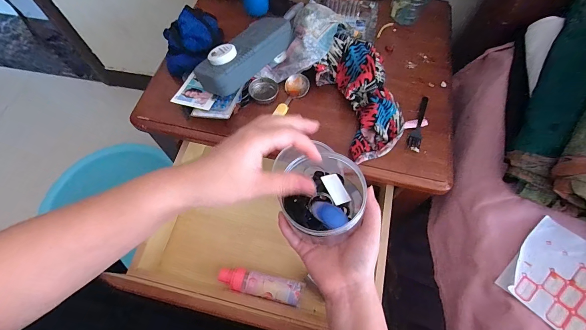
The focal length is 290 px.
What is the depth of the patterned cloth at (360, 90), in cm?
43.1
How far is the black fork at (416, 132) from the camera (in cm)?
44.0
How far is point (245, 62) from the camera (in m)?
0.404
